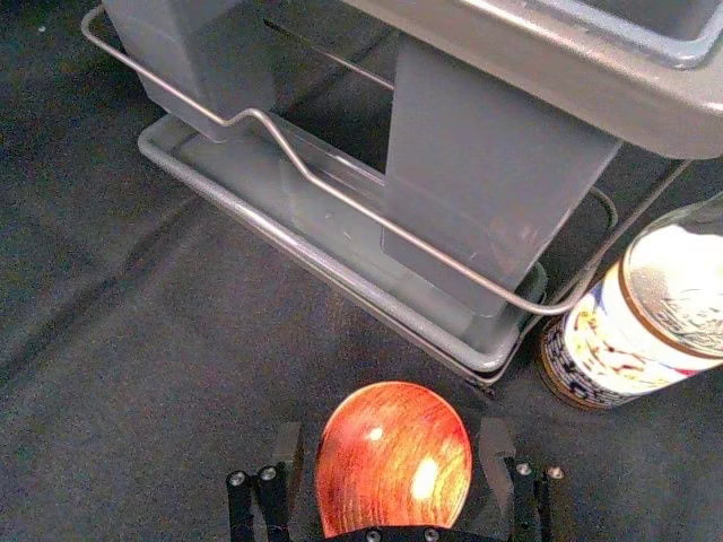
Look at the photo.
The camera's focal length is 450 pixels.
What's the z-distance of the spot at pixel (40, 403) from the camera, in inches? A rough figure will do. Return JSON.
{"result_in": 8}
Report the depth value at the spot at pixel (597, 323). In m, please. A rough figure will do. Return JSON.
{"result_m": 0.16}
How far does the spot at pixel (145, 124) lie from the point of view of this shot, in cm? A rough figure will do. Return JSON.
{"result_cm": 28}
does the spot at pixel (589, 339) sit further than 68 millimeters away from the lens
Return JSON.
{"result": true}
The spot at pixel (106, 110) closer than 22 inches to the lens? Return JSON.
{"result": true}
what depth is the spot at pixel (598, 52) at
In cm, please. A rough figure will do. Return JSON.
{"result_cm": 8}
